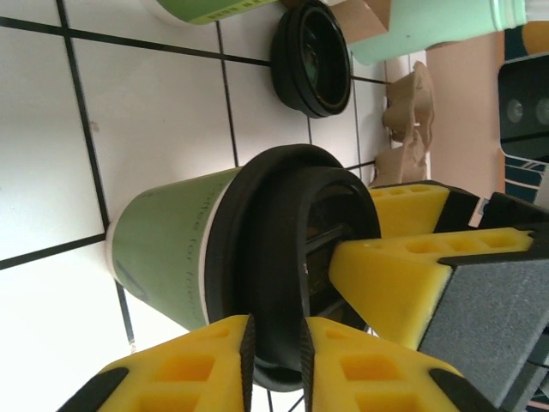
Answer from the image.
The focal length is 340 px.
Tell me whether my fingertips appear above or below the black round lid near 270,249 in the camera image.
Below.
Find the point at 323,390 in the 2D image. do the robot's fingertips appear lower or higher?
Higher.
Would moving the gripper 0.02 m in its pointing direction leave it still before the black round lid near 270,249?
No.
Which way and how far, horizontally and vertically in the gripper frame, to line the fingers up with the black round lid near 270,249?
Left by 0.002 m / up by 0.021 m.
